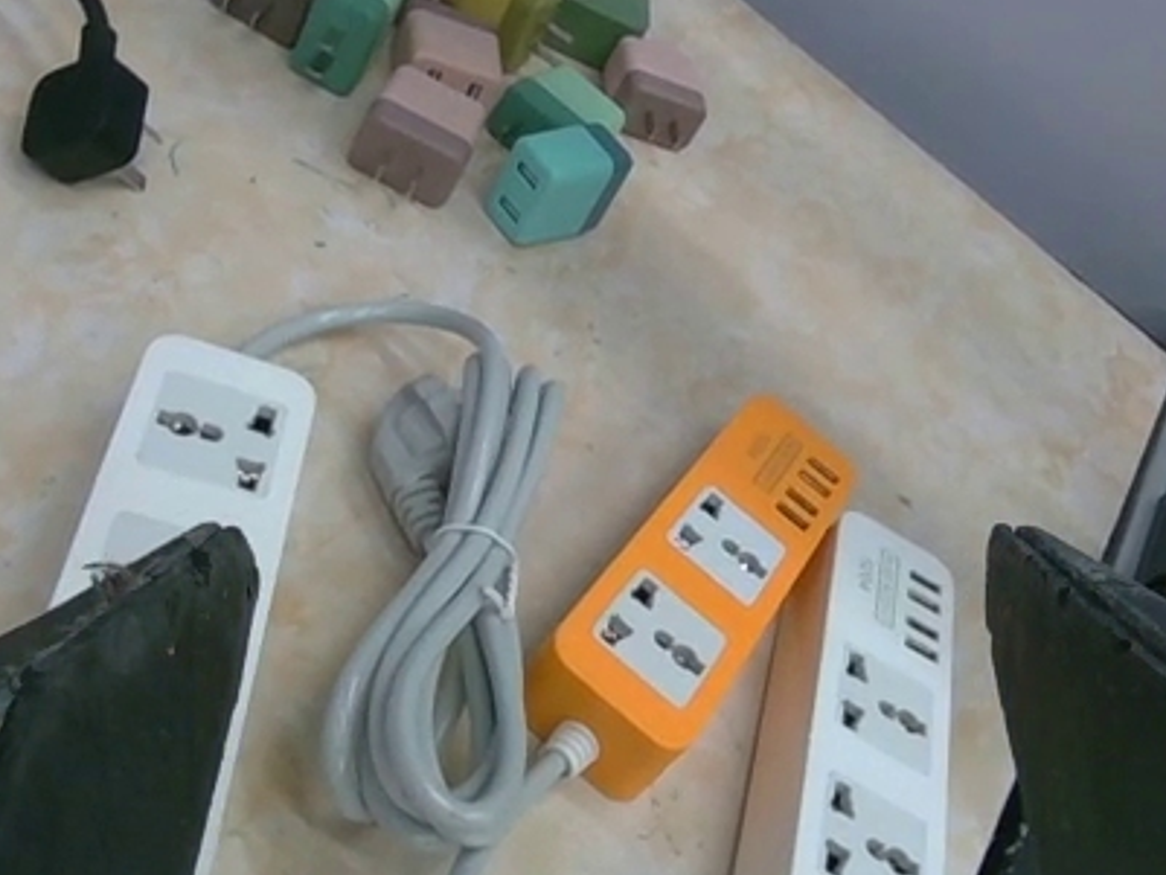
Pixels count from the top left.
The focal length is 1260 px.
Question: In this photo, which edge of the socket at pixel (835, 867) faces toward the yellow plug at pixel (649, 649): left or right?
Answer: left

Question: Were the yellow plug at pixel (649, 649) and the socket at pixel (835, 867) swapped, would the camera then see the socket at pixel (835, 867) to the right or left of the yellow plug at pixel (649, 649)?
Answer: left

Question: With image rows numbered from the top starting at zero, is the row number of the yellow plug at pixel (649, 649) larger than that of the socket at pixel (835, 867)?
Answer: no

